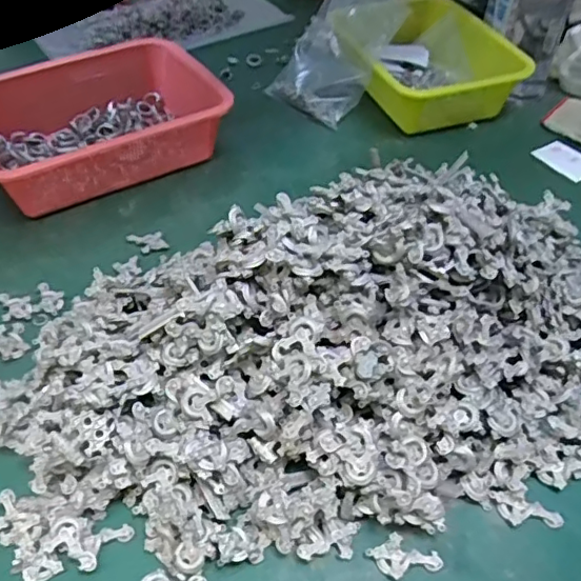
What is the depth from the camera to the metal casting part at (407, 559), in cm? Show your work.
Edge pixels: (365, 552), (443, 566)
Physical span parallel to the image plane ≈ 5.6 cm
Span in the image = sqrt((443 - 365)^2 + (566 - 552)^2) = 79 px
Focal length ≈ 600 px
Depth = focal length * physical span / span in the image = 600 * 5.6 / 79 = 42.5 cm
